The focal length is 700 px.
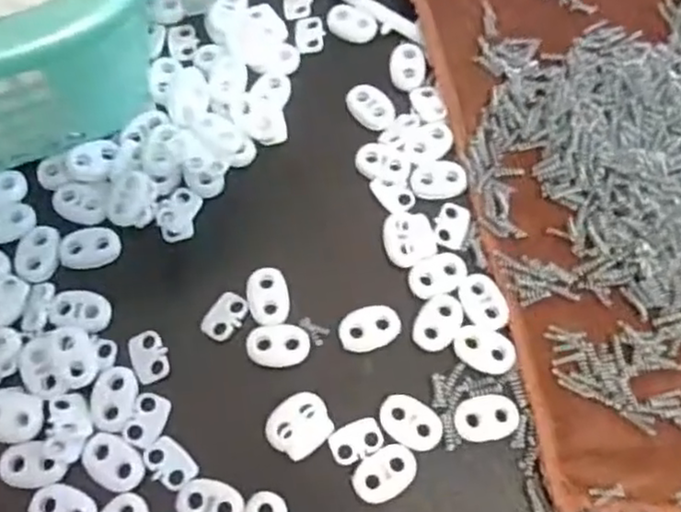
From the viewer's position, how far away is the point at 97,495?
0.766ft

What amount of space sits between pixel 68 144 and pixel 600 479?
0.23 m

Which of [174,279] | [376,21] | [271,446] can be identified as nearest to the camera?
[271,446]

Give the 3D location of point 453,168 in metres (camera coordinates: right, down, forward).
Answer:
(0.046, -0.035, 0.284)

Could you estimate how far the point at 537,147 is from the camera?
0.29 m

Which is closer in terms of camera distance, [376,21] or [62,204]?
[62,204]

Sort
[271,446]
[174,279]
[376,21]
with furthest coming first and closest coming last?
1. [376,21]
2. [174,279]
3. [271,446]

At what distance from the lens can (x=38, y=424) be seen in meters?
0.24

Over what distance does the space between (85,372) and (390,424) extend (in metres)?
0.11

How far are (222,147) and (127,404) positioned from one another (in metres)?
0.10

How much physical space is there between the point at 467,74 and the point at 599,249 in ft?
0.30

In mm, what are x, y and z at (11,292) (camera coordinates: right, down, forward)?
(-121, 13, 257)

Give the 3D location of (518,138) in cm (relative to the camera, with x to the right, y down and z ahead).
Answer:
(7.4, -4.8, 28.8)

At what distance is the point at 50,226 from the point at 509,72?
199mm

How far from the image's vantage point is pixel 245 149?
0.28 m

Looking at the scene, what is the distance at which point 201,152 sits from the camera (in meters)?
0.28

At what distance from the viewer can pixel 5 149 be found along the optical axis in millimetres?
262

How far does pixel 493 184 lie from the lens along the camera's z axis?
11.06 inches

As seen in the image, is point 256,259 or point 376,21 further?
point 376,21

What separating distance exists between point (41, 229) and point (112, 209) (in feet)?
0.09

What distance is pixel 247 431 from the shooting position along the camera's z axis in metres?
0.24

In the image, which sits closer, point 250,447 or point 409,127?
point 250,447

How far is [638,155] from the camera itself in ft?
0.90
